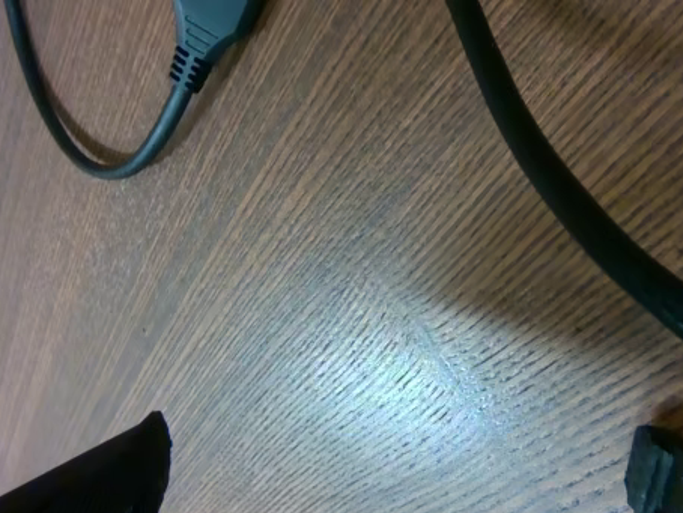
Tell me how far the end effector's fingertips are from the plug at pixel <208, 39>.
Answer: Right now, the plug at pixel <208, 39> is 118 mm from the gripper tips.
